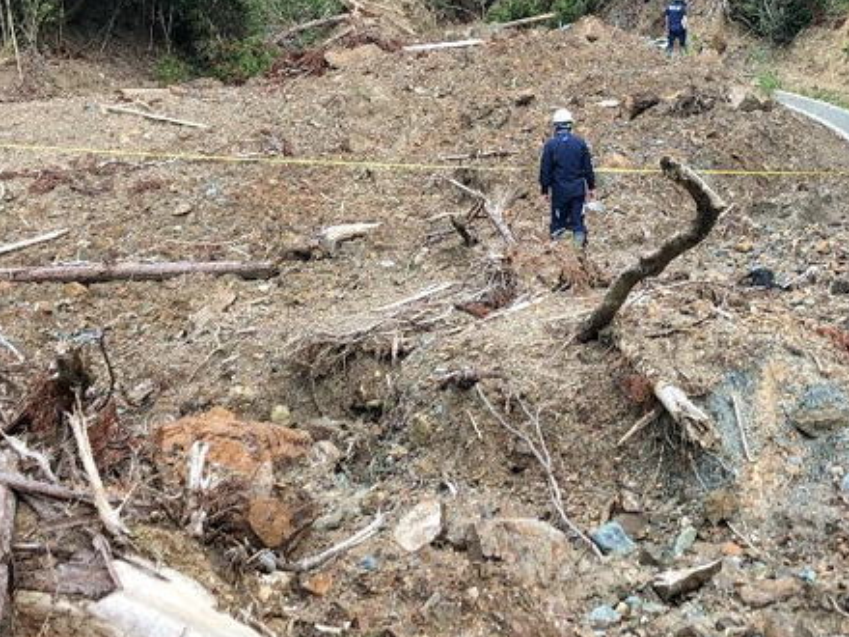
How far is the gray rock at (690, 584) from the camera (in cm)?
463.3
